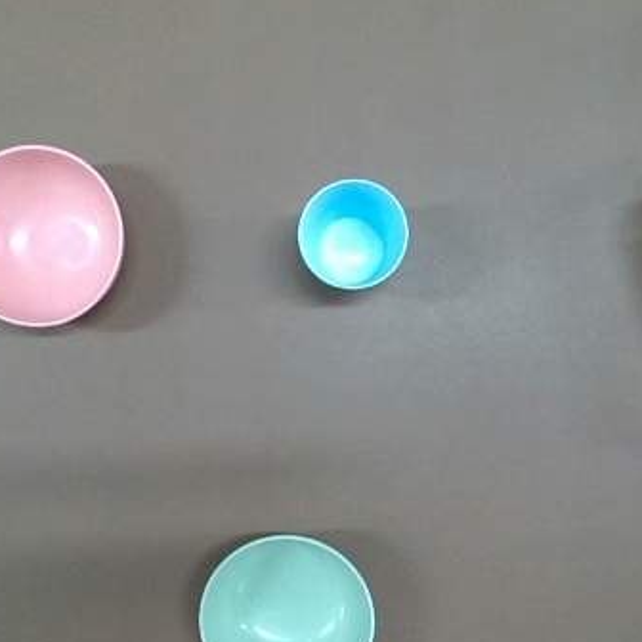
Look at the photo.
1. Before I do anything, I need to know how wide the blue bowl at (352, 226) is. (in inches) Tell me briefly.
A gripper closing on the blue bowl at (352, 226) needs an opening of about 3.2 in.
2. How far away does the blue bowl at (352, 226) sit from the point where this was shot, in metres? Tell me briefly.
Measured from the camera, the blue bowl at (352, 226) is 0.585 m away.
